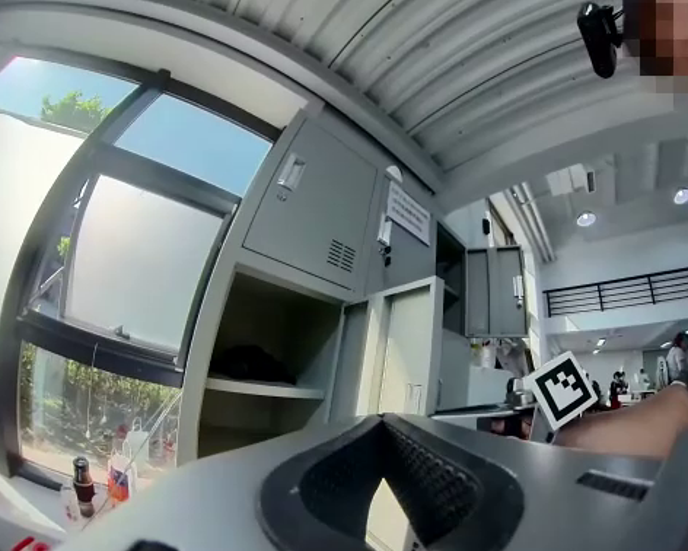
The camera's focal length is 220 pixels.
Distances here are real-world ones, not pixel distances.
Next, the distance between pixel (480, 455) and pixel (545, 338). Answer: 7.012 metres
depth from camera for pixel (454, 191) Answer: 1.639 metres
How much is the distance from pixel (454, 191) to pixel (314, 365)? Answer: 1.733 metres
